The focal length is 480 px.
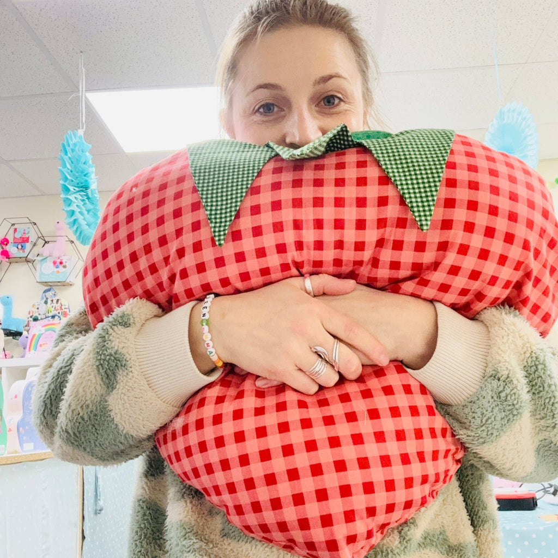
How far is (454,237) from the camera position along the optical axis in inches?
18.6

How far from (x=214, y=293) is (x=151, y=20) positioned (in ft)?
5.49

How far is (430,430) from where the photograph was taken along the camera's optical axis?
1.55 feet

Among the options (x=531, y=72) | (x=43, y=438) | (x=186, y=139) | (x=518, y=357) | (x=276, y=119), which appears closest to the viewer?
(x=518, y=357)

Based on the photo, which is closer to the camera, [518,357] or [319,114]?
[518,357]

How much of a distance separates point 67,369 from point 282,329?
0.26m

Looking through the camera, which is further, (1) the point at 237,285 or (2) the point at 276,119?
(2) the point at 276,119

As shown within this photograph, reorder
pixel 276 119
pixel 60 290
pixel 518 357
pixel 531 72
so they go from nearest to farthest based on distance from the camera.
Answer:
pixel 518 357 → pixel 276 119 → pixel 531 72 → pixel 60 290

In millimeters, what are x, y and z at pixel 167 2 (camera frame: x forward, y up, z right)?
(1737, 998, -405)

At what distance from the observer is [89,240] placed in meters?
1.47

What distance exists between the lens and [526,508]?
5.28ft

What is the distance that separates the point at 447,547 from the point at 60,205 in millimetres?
3436

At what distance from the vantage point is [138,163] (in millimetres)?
2965

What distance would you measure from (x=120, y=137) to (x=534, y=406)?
2.62m

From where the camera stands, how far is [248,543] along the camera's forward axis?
0.50 meters

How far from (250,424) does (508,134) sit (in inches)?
47.9

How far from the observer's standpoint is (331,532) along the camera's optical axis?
0.43m

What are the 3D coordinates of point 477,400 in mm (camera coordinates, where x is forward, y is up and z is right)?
(469, -118, 193)

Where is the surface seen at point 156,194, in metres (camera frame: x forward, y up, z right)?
(0.55, 0.10, -0.14)

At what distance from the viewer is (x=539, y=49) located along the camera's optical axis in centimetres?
212

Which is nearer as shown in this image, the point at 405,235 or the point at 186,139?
the point at 405,235

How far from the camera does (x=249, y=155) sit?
21.2 inches

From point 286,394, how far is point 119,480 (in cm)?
175
